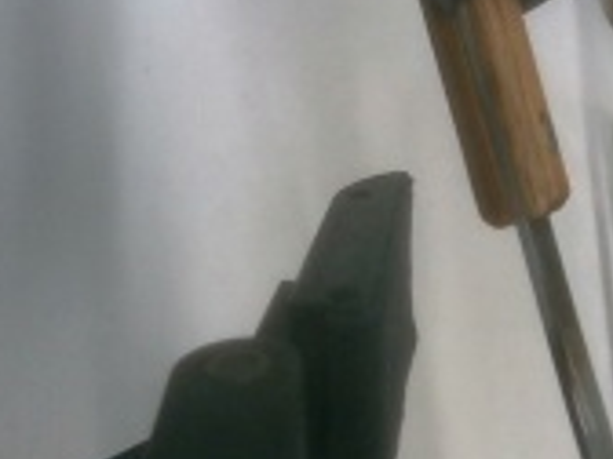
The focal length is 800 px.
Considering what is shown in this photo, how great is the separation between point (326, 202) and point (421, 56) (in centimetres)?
5.5

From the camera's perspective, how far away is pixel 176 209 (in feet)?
0.466

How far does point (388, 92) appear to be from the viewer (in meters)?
0.186

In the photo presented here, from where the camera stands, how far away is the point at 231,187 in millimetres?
151

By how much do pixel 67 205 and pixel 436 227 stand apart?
0.090 m

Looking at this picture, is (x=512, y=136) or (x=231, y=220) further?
(x=231, y=220)

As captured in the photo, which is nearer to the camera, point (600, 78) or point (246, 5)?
point (246, 5)

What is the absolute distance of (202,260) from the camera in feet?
0.473

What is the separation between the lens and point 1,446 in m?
0.118

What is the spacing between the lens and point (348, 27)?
180 mm

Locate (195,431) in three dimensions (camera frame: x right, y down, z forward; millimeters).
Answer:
(-8, 15, 63)

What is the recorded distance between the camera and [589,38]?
0.880 feet

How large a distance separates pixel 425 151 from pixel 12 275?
102mm

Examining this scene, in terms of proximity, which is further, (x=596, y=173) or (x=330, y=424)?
(x=596, y=173)

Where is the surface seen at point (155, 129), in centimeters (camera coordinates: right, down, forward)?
(-2.5, -1.7, 14.2)

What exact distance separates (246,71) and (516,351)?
0.339 feet

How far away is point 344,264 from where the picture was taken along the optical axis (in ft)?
0.263
